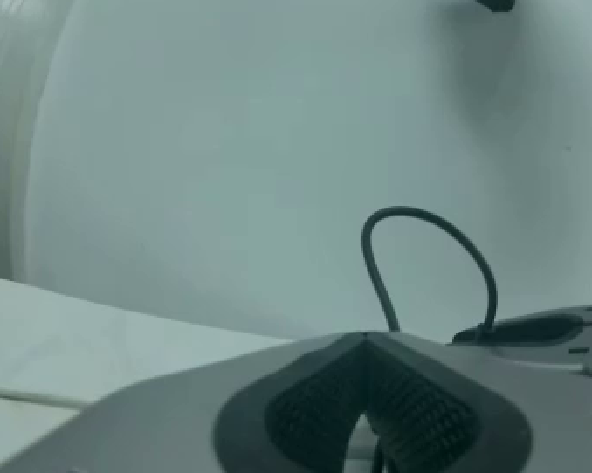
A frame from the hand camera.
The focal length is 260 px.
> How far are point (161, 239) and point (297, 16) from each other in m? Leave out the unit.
0.283
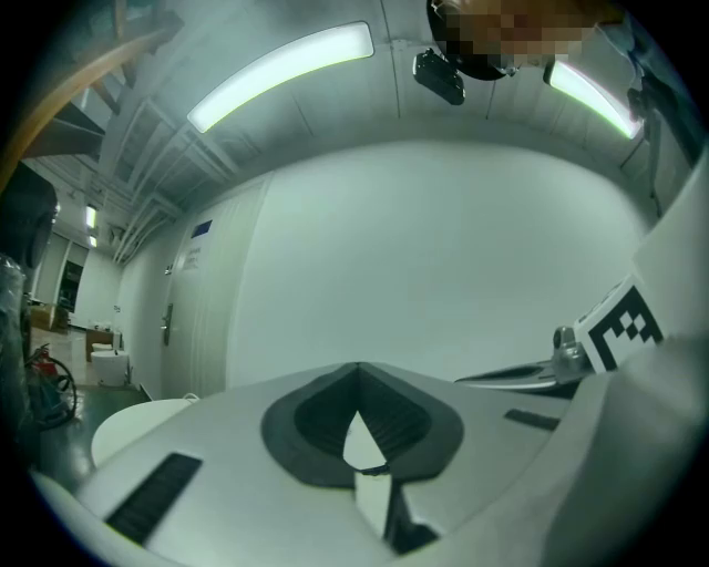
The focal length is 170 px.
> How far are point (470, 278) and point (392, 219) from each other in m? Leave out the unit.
0.283
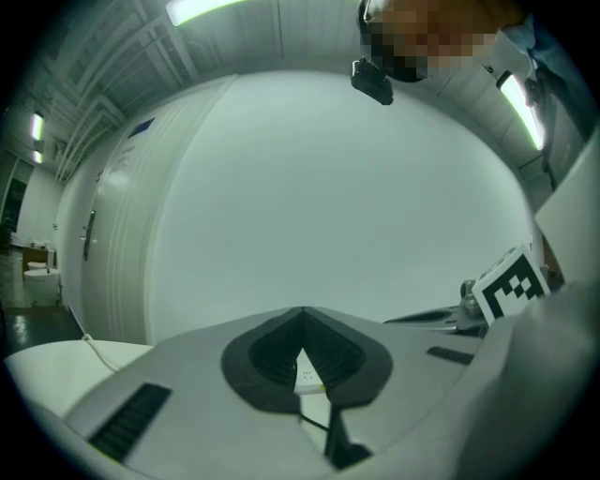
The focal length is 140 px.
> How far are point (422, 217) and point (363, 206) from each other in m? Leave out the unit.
0.182
